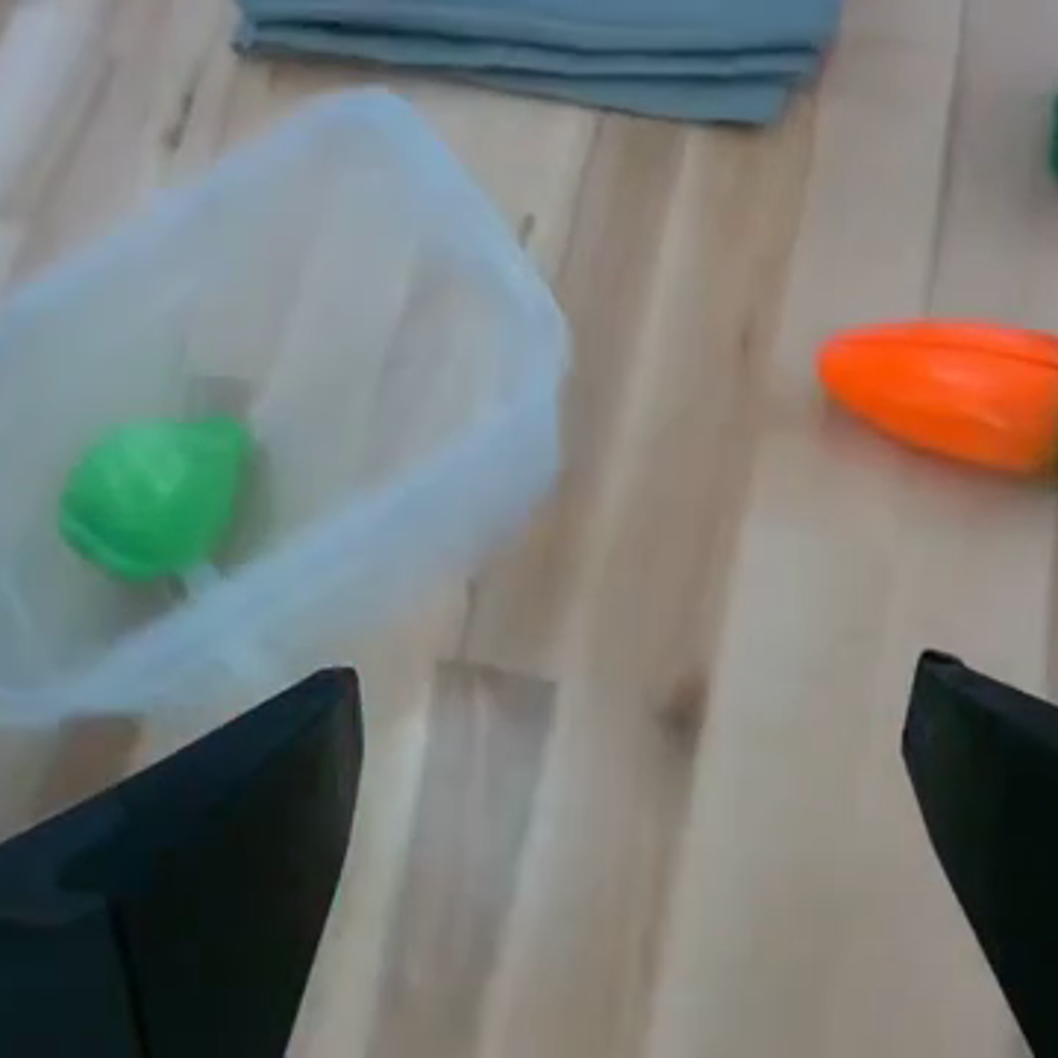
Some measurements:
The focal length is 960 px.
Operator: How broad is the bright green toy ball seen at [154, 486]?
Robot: roughly 47mm
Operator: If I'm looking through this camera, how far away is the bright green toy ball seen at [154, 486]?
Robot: roughly 281mm
